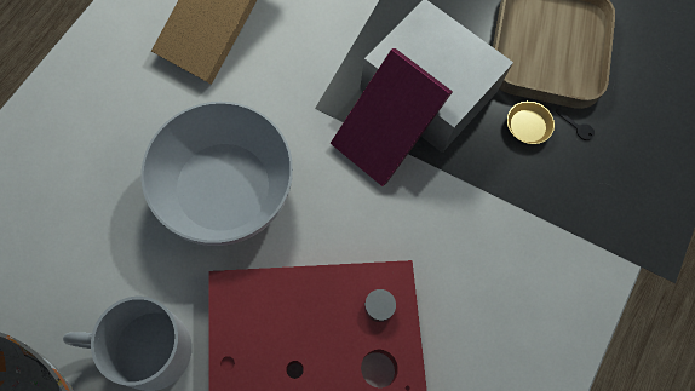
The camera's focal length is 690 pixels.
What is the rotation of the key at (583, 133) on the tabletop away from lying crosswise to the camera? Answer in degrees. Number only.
43
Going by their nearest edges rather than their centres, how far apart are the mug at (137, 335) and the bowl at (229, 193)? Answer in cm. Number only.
6.9
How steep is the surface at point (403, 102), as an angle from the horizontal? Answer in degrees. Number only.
44
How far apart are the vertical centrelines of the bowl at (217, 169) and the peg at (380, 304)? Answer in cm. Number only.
21.5
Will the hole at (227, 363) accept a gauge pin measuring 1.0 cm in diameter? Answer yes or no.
Yes
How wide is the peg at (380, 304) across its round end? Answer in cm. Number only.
3.0
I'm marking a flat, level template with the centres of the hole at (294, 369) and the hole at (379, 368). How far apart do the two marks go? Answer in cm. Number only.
8.3
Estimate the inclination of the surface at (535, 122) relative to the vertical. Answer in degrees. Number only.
89
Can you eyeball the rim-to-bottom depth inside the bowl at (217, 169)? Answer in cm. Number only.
5.3
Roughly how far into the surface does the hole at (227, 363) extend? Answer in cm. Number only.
0.4
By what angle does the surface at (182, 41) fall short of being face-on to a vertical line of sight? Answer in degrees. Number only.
21
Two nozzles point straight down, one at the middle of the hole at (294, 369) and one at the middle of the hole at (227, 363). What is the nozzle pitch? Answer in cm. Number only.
6.6
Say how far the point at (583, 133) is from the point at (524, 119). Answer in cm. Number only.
6.7
